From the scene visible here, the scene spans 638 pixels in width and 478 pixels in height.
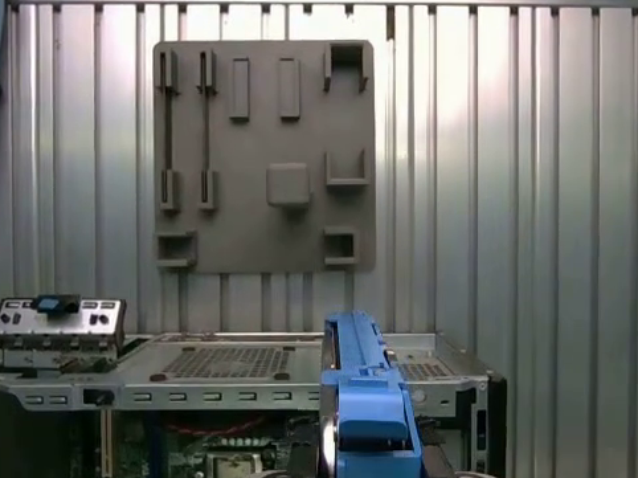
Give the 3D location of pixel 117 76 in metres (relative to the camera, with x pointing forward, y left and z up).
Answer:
(0.500, 0.192, 0.155)

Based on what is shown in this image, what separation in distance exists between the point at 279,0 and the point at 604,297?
1.389 feet

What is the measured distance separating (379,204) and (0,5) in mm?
384

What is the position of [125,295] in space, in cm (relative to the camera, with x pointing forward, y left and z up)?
(50.2, 18.5, -5.4)

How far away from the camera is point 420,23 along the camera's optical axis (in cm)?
49.9

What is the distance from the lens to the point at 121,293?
50.2cm

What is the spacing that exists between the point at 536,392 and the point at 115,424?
39.8cm

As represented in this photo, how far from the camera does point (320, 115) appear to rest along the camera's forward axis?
48.9 cm

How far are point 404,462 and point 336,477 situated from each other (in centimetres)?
1.7

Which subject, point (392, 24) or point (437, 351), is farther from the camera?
point (392, 24)

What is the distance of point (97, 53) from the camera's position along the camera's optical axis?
500mm

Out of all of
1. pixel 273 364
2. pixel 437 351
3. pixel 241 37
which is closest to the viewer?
pixel 273 364

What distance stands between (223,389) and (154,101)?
0.288m

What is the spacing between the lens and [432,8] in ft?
1.650

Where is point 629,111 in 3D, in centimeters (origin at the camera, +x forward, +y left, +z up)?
(49.9, -30.2, 12.3)

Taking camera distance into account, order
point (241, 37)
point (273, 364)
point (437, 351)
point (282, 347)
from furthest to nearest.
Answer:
point (241, 37) → point (437, 351) → point (282, 347) → point (273, 364)

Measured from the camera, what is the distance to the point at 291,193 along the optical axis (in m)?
0.355

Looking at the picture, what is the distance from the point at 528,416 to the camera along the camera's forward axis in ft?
1.642

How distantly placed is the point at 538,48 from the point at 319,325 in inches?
13.36

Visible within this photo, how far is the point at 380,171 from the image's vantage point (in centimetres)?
50.1

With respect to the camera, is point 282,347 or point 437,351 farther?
point 437,351

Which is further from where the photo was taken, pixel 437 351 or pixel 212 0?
pixel 212 0

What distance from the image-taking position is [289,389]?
0.328 metres
